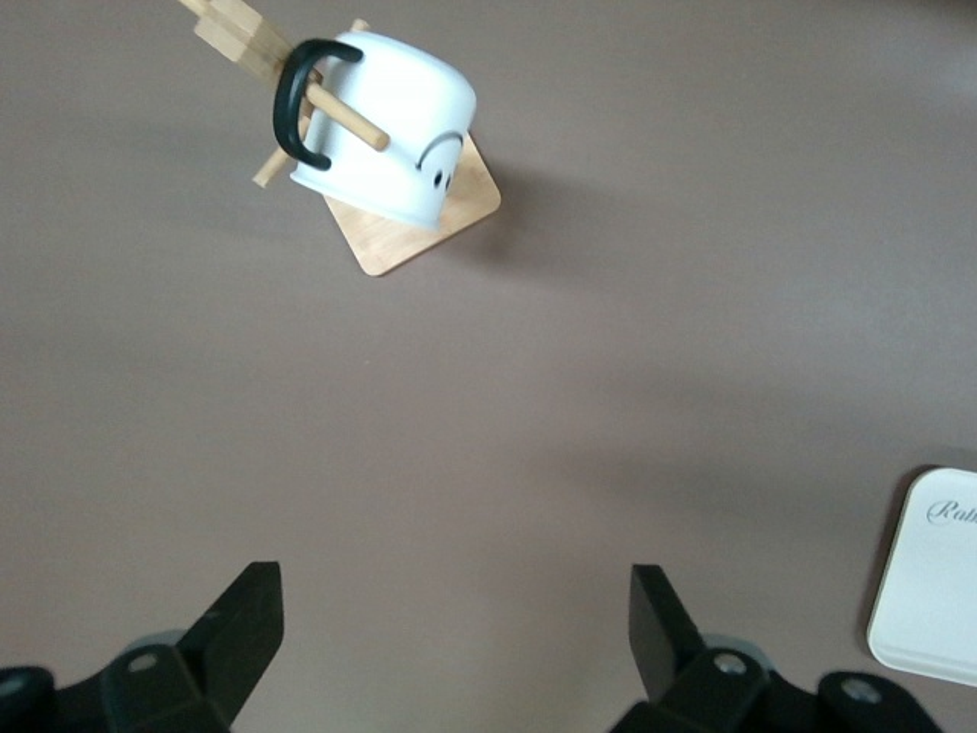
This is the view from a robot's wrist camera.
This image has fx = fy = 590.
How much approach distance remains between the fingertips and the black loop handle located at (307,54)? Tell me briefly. About 14.2 centimeters along the axis.
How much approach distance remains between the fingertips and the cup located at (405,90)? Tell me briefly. About 16.1 centimeters along the axis.
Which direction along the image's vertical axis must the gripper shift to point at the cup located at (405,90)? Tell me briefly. Head up to aim at the cup located at (405,90).
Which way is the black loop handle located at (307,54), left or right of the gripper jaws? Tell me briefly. Hmm, left.
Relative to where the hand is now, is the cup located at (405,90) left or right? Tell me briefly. Left for the cup located at (405,90).
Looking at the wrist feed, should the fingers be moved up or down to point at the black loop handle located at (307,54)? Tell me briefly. Up.
